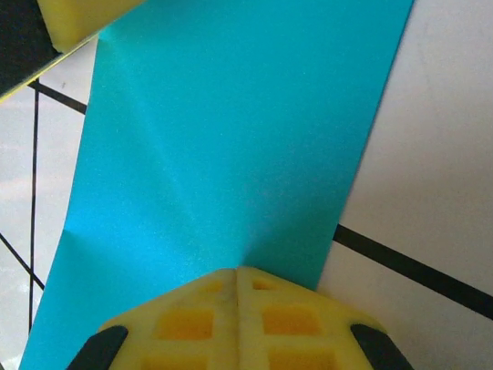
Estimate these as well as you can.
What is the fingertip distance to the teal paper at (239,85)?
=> 5.2 centimeters away.
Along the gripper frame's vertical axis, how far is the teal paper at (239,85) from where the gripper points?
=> It's 4.8 centimeters up in the gripper's frame.
